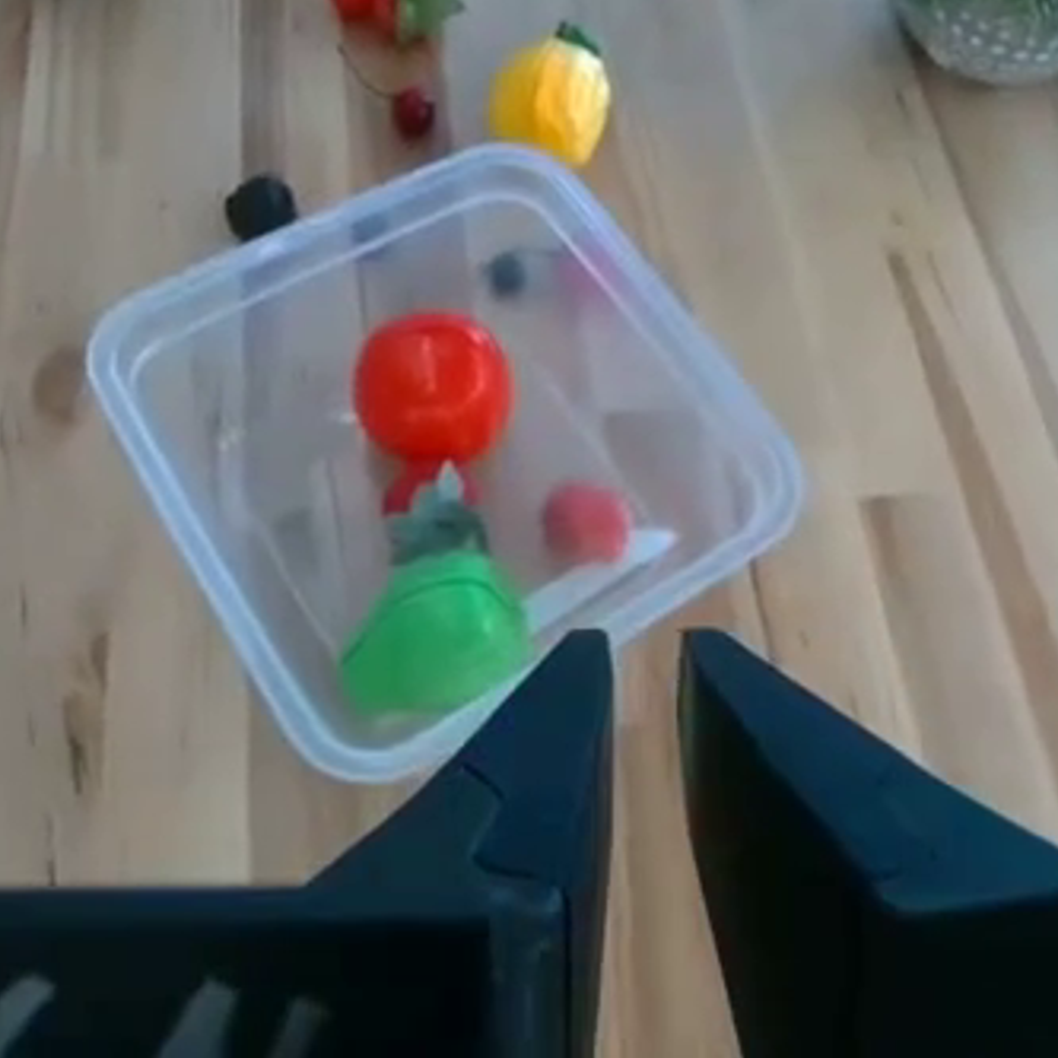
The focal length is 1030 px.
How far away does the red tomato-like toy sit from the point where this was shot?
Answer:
roughly 338 millimetres
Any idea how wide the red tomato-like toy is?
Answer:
roughly 52 millimetres
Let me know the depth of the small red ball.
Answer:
roughly 369 millimetres
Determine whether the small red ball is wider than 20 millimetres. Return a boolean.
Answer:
true
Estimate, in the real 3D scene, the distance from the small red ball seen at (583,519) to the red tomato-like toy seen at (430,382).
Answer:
roughly 75 millimetres
